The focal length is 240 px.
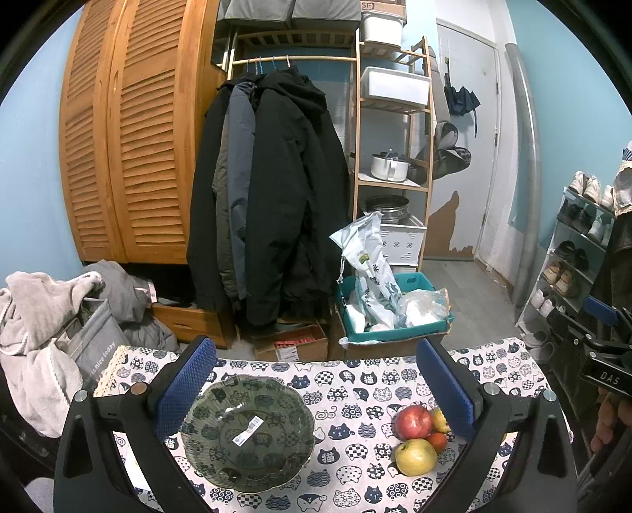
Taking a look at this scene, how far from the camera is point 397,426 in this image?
13.82 inches

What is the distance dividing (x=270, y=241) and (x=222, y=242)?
5.93 inches

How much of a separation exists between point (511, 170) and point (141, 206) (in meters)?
2.237

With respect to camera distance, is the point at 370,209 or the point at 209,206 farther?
the point at 370,209

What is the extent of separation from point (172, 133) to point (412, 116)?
0.965 m

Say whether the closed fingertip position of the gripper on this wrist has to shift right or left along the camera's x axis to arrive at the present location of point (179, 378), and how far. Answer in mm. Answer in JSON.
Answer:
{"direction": "left", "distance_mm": 51}

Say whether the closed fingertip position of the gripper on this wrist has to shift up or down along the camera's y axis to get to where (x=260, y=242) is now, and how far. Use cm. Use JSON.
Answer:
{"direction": "up", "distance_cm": 9.5}

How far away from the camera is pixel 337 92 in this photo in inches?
35.06

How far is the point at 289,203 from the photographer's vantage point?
614 millimetres

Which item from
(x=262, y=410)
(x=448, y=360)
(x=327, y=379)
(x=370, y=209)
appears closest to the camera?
(x=448, y=360)

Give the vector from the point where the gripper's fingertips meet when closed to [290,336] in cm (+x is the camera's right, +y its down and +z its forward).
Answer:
(-9.2, 23.3, 77.0)

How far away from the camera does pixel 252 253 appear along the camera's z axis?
0.617m

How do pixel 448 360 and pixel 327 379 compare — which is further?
pixel 327 379

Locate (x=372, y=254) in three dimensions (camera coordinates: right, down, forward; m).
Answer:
(0.186, -0.039, 0.757)

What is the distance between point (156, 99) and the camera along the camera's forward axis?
0.491m

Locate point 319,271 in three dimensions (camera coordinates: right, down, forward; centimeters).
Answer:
(1.6, 1.5, 73.9)

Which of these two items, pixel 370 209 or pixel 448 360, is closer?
pixel 448 360

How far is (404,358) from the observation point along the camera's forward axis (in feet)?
1.678

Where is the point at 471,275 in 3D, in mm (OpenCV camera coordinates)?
(1242, 69, 1629)

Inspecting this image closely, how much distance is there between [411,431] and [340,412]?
14.0 cm

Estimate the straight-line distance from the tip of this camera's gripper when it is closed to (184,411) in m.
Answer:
0.080

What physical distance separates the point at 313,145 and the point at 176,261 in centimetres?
59.7

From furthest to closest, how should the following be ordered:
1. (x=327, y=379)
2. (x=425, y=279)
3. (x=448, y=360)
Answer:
(x=425, y=279)
(x=327, y=379)
(x=448, y=360)

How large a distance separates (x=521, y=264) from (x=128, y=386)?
6.618 ft

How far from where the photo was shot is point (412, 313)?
0.701 m

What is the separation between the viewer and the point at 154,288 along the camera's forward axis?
2.940 ft

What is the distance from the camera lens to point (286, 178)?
597 millimetres
